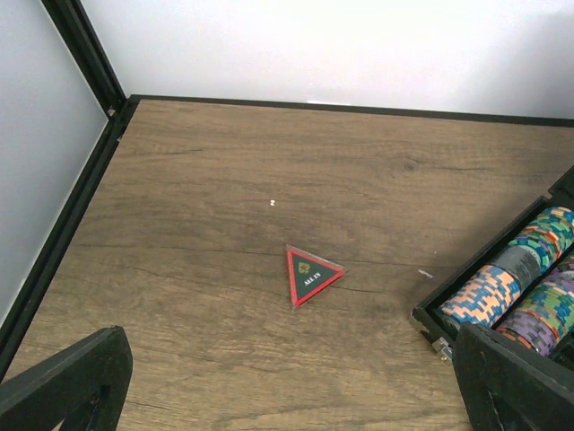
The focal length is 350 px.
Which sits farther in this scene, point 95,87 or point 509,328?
point 95,87

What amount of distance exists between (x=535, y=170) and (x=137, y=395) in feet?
1.659

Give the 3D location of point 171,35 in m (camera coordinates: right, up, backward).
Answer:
(-0.156, 0.241, -0.458)

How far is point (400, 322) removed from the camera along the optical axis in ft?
1.093

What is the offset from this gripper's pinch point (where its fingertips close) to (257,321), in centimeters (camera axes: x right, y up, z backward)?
(-3.2, -6.4, -23.9)

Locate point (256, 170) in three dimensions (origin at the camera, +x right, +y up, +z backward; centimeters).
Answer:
(-4.2, 6.0, -43.6)

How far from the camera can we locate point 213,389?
0.303m

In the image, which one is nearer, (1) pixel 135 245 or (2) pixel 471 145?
(1) pixel 135 245

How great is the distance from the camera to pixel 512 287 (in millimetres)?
303

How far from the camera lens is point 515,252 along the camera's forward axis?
1.073ft

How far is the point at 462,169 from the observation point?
1.429 feet

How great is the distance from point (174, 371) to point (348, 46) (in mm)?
420

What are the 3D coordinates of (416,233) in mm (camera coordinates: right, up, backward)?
(139, -16, -386)

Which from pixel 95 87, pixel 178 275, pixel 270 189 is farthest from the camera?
pixel 95 87

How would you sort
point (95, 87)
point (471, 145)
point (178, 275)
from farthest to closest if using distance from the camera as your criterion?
point (95, 87)
point (471, 145)
point (178, 275)

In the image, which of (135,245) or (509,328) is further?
(135,245)

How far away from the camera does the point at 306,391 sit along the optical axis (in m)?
0.302

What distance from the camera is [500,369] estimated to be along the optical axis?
0.244 ft

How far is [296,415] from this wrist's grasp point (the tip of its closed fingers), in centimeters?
23.6

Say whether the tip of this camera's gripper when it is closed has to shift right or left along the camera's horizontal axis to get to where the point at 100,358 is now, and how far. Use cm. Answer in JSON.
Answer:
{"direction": "left", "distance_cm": 4.5}

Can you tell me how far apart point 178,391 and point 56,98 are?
0.390m

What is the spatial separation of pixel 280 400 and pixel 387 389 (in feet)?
0.304

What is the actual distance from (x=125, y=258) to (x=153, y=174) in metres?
0.114

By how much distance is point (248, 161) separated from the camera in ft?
1.458

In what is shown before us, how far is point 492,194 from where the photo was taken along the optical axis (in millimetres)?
414

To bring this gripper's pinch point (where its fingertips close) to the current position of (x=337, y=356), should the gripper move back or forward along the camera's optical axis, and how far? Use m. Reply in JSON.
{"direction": "forward", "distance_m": 0.222}

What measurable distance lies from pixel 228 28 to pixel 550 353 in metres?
0.484
